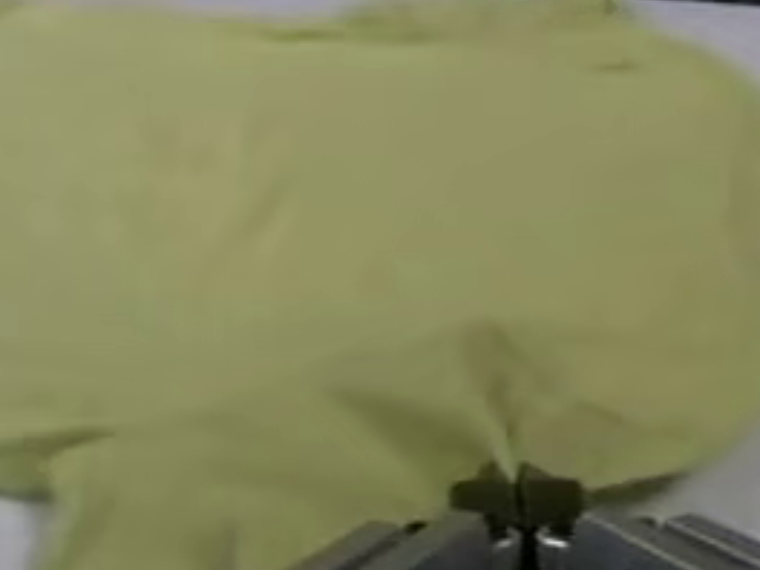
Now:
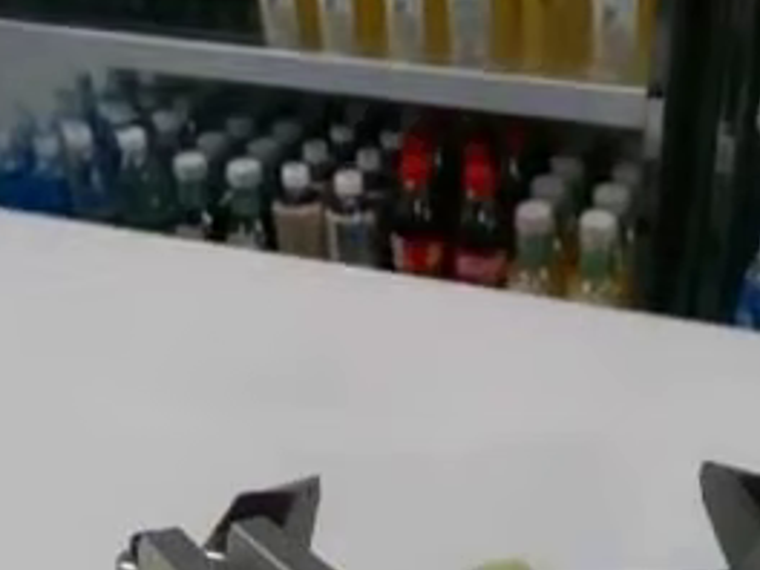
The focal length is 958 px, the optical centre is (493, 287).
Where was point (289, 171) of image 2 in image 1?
hidden
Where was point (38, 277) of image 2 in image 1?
out of view
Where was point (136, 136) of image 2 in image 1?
out of view
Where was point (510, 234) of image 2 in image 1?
hidden
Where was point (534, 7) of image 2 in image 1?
out of view
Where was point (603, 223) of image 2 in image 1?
hidden
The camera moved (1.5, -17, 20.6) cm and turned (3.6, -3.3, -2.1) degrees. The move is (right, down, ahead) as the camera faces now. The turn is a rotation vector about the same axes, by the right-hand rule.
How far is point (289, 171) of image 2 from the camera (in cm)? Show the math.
Same point in image 1: hidden, so can't triangulate
Depth by eye ~ 109.7 cm
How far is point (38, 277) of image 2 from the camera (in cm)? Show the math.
Same point in image 1: out of view, so can't triangulate
Depth by eye ~ 47.9 cm
